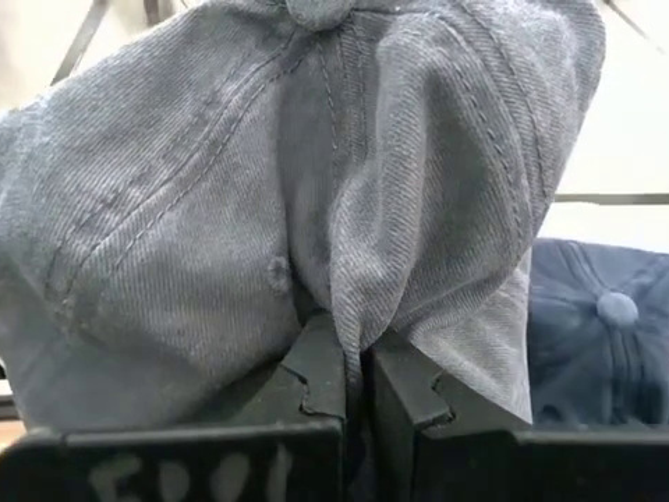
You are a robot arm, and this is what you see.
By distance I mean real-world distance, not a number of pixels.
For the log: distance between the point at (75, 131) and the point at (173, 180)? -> Approximately 2.5 centimeters.
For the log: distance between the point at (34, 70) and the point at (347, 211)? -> Approximately 260.8 centimeters.
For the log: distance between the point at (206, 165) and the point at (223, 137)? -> Approximately 0.8 centimeters.
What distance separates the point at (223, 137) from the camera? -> I'd estimate 10.3 centimeters.
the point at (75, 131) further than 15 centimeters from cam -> no
